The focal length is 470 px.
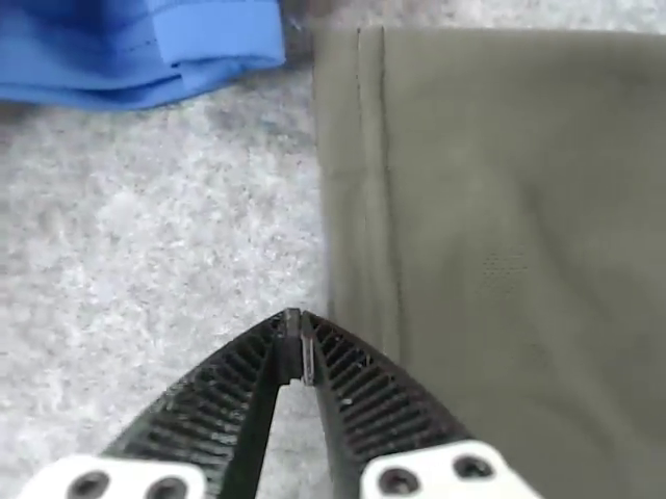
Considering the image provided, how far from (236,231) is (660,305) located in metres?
0.119

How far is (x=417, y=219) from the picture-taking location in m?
0.131

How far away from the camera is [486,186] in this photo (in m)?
0.131

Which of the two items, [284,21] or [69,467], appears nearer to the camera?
[69,467]

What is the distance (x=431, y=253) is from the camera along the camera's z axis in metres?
0.129

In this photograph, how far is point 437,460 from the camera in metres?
0.073

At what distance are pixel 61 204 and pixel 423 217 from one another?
103 millimetres

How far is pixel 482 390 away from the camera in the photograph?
0.127m

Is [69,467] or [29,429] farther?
[29,429]

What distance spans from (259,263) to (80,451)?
75 mm

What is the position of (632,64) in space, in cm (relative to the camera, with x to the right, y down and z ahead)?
(8.6, -5.0, 13.1)

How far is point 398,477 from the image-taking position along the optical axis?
7.3 cm

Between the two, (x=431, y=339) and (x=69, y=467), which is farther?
(x=431, y=339)

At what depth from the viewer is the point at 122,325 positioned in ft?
0.449

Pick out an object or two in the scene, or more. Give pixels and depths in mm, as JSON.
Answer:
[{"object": "olive shirt", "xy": [498, 208], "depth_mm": 130}, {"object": "blue shirt", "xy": [135, 47], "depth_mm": 130}]

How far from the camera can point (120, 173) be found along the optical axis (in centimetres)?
13.6

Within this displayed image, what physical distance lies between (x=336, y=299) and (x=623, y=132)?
0.092 meters

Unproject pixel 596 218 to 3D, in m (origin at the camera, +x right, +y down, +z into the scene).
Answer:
(0.076, -0.007, 0.132)
